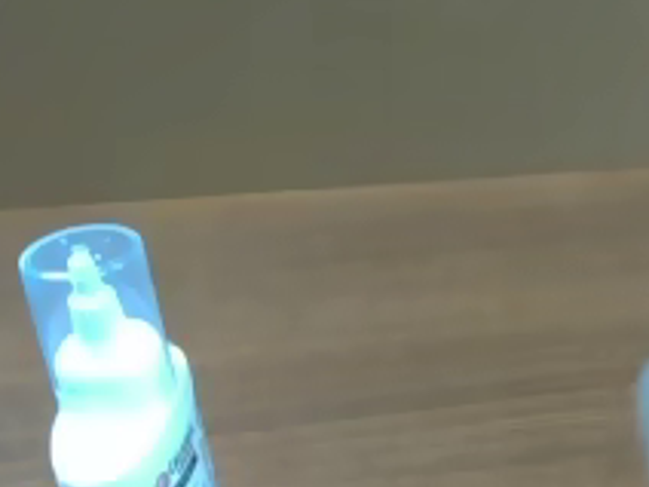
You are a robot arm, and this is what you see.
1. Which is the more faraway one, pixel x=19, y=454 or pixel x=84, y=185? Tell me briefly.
Pixel x=84, y=185 is more distant.
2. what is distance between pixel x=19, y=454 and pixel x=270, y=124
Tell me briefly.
Approximately 26.0 cm.
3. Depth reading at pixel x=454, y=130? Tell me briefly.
That's 60.5 cm.
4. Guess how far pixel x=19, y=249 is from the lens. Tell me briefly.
It's 60.1 cm away.
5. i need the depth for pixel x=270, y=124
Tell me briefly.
Around 61.2 cm.
